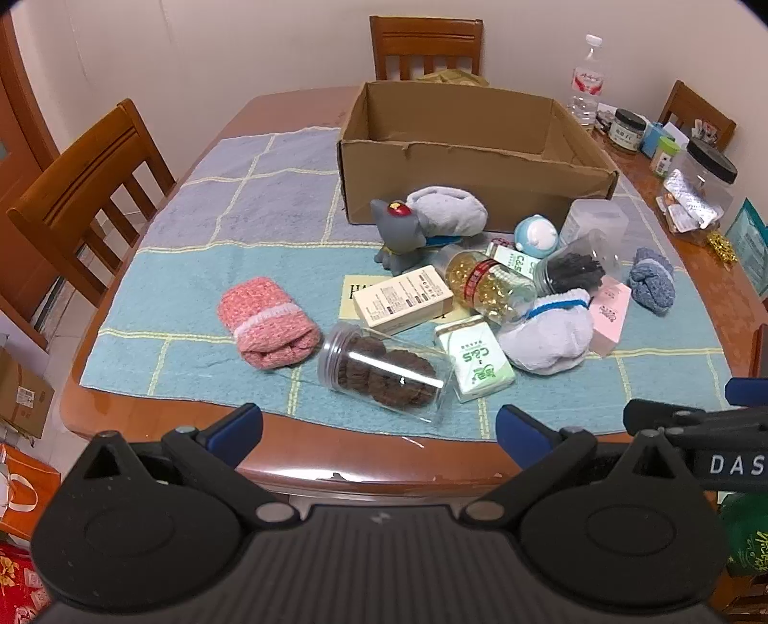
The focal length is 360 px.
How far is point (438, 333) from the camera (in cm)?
28.9
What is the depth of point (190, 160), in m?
1.372
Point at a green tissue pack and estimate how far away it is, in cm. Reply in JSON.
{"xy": [474, 357], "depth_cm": 27.4}
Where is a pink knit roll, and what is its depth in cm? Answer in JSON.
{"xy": [269, 326], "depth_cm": 27.4}
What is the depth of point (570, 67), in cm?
96.0
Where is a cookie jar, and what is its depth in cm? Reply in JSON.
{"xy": [384, 371], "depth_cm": 24.7}
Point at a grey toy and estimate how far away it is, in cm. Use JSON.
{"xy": [397, 235], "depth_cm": 30.9}
